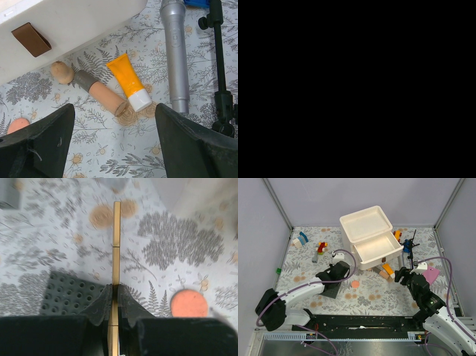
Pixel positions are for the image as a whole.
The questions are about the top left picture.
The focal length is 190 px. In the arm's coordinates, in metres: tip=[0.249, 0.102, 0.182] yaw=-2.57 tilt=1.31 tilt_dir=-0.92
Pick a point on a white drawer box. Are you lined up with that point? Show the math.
White drawer box: pixel (61, 18)
Where the gripper would land if lowered vertically: (147, 139)
Gap right in the image ≈ -0.049 m
Gap up in the image ≈ 0.091 m
Image right, in the arm's axes = (cos(yaw), sin(yaw)) = (cos(-2.57), sin(-2.57)) = (-0.841, -0.541)
Image up, in the arm's axes = (-sin(yaw), cos(yaw)) = (0.541, -0.841)
Move = gap right × image right + gap up × image up = -0.049 × (-0.841, -0.541) + 0.091 × (0.541, -0.841) = (0.090, -0.050) m
Goal = tip + move = (0.249, 0.102) + (0.090, -0.050) = (0.339, 0.052) m
Length of the move = √(0.090² + (-0.050)²) = 0.103 m
Lined up (within 0.02 m)? 0.103 ≥ 0.02, so no
